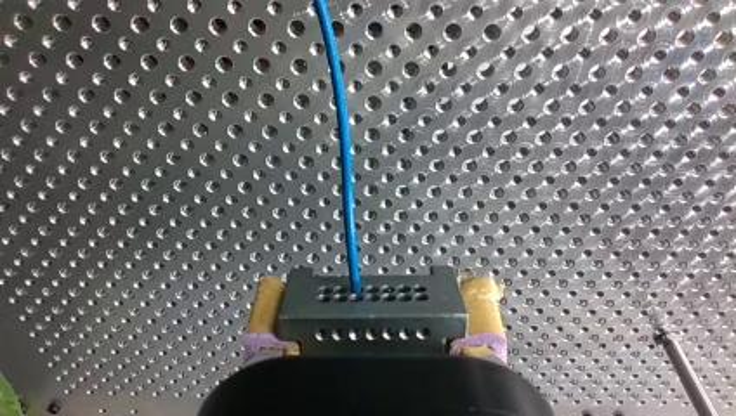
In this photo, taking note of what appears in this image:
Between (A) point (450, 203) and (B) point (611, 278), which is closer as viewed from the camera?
(A) point (450, 203)

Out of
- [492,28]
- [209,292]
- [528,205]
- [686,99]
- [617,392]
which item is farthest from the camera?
[617,392]

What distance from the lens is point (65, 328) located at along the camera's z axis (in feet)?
1.374

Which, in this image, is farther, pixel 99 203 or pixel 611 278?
pixel 611 278

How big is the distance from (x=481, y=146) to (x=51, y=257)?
1.002 ft

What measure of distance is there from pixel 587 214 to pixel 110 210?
0.311 meters

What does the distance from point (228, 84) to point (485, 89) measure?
0.141m

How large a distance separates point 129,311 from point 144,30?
22.6cm

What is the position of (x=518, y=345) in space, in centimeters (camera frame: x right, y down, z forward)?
(12.0, 10.0, 42.6)

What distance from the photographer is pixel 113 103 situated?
0.970 ft

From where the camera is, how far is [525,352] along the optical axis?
1.414ft

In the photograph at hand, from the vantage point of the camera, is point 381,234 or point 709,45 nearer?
point 709,45

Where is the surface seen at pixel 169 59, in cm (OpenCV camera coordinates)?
(-10.7, -8.7, 27.9)

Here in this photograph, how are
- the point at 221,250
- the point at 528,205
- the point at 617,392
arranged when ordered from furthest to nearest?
the point at 617,392 > the point at 221,250 > the point at 528,205

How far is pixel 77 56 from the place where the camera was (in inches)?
10.99

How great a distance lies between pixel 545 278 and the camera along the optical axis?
378 millimetres

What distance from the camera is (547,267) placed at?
0.371 m

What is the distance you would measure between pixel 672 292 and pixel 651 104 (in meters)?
0.163

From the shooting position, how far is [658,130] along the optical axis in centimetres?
30.3

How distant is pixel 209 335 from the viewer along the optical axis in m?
0.422

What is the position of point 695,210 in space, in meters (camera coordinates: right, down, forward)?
(0.209, -0.008, 0.338)

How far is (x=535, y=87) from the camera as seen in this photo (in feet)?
0.950

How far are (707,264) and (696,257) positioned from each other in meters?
0.012
